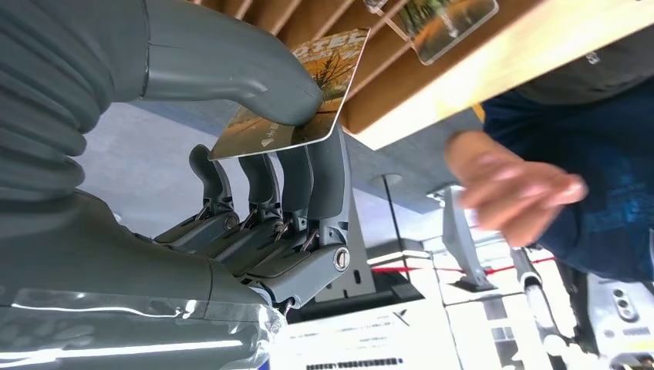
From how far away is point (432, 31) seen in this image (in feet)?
0.673

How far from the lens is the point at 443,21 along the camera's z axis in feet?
0.656

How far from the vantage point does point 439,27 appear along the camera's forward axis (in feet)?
0.662

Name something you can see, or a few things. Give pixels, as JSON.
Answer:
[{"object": "card", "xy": [336, 75]}]
